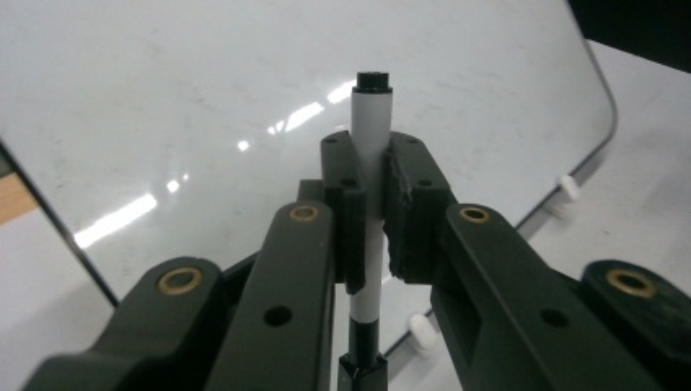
spatial distance the board located at column 202, row 98 to the marker located at column 372, row 123 ... 11 cm.
spatial distance pixel column 478, row 199 to pixel column 51, row 38 ... 25 cm.
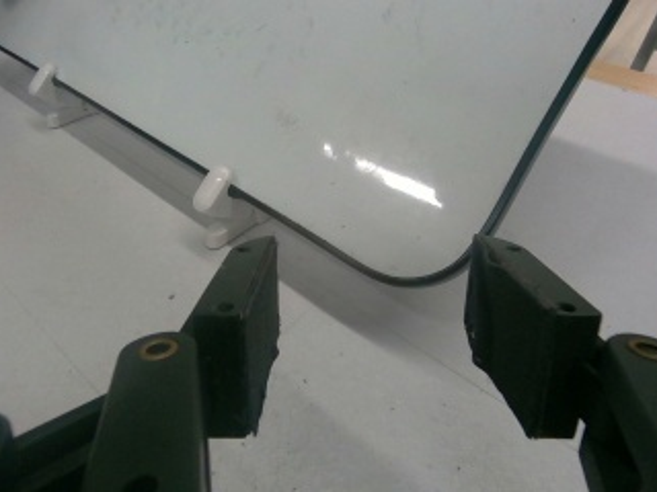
spatial distance pixel column 518, row 187 to the whiteboard located at column 311, row 113 ... 9 cm.
spatial distance pixel column 621, row 103 to pixel column 187, row 212 ... 31 cm.
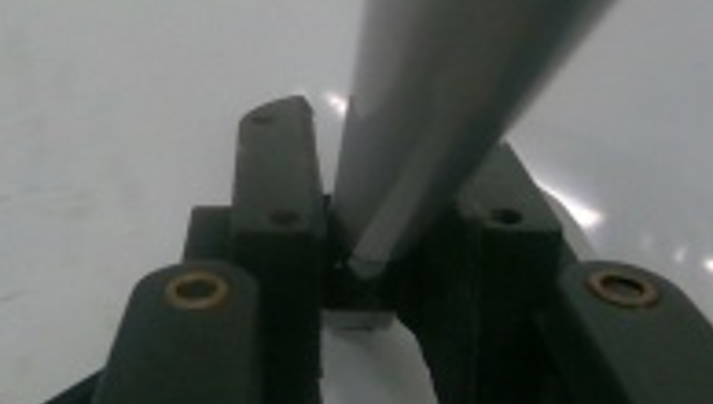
spatial distance pixel column 255, row 269 to pixel column 42, row 380 ... 9 cm.
spatial distance pixel column 586, row 101 to pixel column 112, row 303 ... 9 cm.
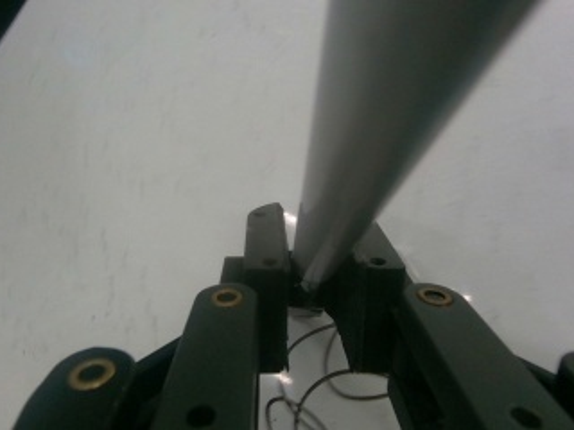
spatial distance pixel column 67, row 104 to pixel column 540, row 47 ... 23 cm.
spatial distance the board located at column 99, row 180 to pixel column 504, row 248 ... 17 cm.
